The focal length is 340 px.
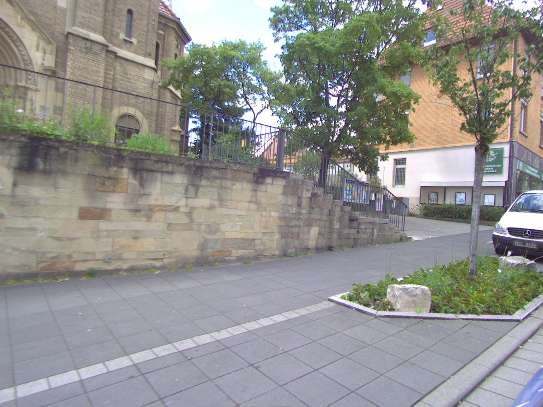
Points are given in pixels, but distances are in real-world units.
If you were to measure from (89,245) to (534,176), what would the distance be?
25004 mm

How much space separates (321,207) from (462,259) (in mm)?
3329

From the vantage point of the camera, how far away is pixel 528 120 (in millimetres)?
20227

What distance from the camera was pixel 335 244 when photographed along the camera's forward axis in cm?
887

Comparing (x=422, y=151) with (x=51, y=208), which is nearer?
(x=51, y=208)

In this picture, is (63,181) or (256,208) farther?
(256,208)

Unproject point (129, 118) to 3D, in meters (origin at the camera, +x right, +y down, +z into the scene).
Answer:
(-5.79, -3.35, 13.94)

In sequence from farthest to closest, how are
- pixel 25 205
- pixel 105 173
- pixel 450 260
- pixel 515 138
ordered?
pixel 515 138 → pixel 450 260 → pixel 105 173 → pixel 25 205

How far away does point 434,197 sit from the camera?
857 inches

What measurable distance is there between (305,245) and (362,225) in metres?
2.34

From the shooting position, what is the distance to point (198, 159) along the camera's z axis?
6528 millimetres

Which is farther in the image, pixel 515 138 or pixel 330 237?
pixel 515 138

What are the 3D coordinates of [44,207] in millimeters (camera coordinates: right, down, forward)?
(-3483, 58, 5304)

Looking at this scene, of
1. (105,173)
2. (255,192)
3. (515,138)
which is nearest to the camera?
(105,173)

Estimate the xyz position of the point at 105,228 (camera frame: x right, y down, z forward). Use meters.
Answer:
(-2.78, 0.41, 5.74)

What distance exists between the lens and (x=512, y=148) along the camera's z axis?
18656mm

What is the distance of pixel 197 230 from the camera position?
21.5 feet

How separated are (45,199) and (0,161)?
2.46ft

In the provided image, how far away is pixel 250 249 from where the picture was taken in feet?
23.7

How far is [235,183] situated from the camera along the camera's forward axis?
6944 mm

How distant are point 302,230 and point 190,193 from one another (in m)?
2.91

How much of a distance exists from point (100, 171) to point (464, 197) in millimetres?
20777

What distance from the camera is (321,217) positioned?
27.9ft
